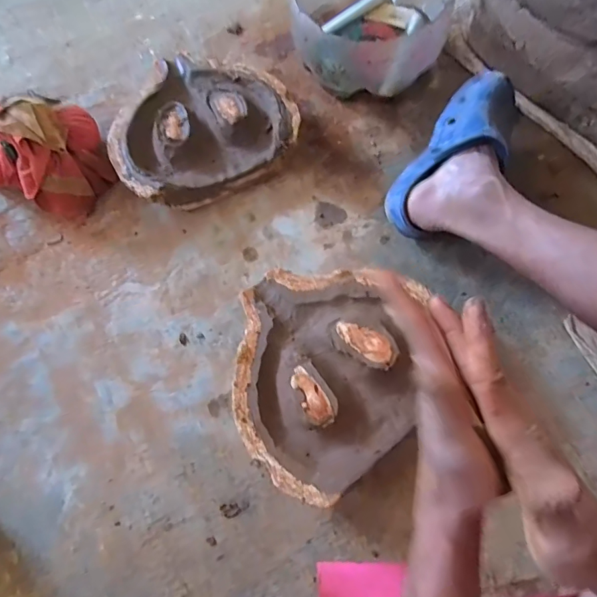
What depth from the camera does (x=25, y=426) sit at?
1.847 feet

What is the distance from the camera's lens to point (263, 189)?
26.17 inches

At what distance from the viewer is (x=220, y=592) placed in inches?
19.31

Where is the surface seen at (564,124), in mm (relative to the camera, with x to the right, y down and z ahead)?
(398, -260, 666)

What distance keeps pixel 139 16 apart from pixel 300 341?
0.688 meters

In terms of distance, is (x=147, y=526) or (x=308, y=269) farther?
(x=308, y=269)

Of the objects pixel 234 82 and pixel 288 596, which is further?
pixel 234 82

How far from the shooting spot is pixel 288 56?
2.511 feet

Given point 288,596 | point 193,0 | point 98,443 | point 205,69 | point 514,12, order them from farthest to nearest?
point 193,0
point 205,69
point 514,12
point 98,443
point 288,596

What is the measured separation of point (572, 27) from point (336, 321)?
0.471m

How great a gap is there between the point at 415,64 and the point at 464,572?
651 mm

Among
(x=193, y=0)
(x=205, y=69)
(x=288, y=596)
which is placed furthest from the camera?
(x=193, y=0)

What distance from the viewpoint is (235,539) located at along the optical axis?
0.512 m

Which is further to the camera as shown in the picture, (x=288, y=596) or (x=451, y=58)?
(x=451, y=58)

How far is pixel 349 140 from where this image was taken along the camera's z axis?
27.54 inches

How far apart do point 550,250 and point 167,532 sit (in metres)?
0.543

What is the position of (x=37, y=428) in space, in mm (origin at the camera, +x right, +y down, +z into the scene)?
(-337, 168, 562)

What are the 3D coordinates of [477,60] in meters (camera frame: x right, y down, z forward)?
(0.293, -0.389, 0.729)

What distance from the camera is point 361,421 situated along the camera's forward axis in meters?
0.511

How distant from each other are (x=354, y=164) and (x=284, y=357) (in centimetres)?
32.6

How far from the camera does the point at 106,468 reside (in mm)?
545

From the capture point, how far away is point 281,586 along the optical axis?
0.493 meters

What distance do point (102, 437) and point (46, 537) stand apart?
125 millimetres
